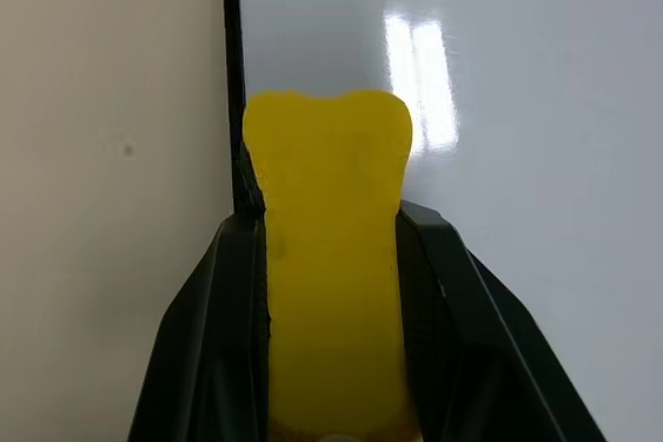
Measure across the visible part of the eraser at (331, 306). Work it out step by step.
True size ≈ 5.8 cm
Endpoints: (327, 97), (334, 435)
Size in pixels = √((334 - 327)² + (435 - 97)²) = 338 px
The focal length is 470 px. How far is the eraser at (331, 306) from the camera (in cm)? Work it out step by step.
Depth = focal length · true size / size in pixels = 470 · 5.8 / 338 = 8.1 cm
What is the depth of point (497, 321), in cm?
6.3
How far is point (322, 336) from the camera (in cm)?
7.6
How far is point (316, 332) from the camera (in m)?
0.08
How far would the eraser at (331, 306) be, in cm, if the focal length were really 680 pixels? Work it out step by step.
Depth = focal length · true size / size in pixels = 680 · 5.8 / 338 = 11.7 cm
